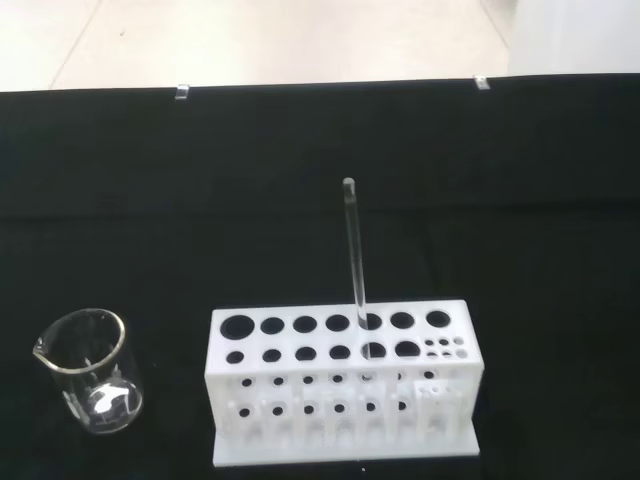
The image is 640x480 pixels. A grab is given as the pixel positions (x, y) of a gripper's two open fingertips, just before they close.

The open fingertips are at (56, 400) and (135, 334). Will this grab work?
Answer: Yes

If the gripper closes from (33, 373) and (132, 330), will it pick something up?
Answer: Yes

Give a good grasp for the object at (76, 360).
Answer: [[34, 385], [139, 339]]

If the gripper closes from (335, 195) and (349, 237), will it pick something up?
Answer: Yes

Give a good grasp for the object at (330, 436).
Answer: [[332, 227], [372, 208]]

